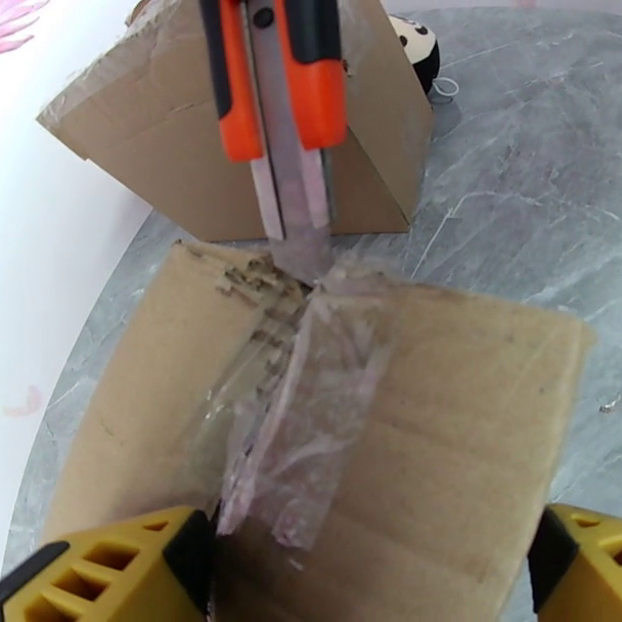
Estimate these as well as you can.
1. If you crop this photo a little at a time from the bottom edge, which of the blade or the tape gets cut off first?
The tape
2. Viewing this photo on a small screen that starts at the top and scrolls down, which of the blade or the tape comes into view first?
The blade
